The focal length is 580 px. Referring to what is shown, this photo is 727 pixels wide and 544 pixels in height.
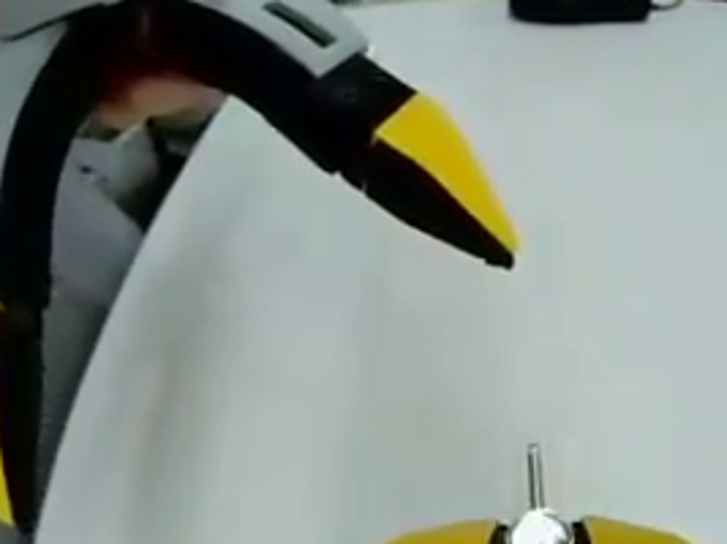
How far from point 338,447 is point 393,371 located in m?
0.04

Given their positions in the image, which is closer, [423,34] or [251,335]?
[251,335]

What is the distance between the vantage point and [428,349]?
21.4cm

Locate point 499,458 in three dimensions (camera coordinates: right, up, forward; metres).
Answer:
(0.042, -0.061, 0.178)

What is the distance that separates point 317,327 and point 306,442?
0.165 feet

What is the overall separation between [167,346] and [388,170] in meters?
0.15

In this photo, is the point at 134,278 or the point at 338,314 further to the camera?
the point at 134,278

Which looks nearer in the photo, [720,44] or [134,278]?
[134,278]

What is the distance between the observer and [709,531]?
0.463 ft

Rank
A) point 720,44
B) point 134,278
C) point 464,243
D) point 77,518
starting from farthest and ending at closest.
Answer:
point 720,44 → point 134,278 → point 77,518 → point 464,243

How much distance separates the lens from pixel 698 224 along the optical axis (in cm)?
22.6

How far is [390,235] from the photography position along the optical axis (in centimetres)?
26.0

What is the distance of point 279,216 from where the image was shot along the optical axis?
28.6cm

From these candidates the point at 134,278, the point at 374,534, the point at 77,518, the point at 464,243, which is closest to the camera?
the point at 464,243

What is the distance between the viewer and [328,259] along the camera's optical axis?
0.26 m

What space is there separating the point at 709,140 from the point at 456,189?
21.2cm

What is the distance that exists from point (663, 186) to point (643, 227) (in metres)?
0.03

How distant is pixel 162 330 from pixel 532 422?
0.16 metres

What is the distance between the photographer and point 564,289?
0.22 metres

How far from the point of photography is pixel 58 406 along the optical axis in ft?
0.83

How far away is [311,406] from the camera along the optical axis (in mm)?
208

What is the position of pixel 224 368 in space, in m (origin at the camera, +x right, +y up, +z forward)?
(-0.058, -0.038, 0.228)

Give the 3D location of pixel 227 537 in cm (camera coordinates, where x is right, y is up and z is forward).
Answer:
(-5.1, -8.8, 18.0)
